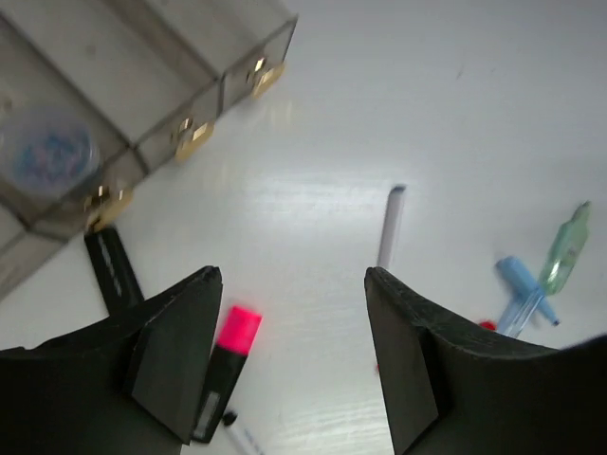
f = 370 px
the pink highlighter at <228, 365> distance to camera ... 279 millimeters
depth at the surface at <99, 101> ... 297 millimeters
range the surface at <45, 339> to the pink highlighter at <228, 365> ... 133 millimeters
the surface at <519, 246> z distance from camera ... 378 millimeters
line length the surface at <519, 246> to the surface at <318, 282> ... 218 millimeters
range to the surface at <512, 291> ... 367 millimeters
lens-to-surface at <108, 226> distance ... 280 millimeters
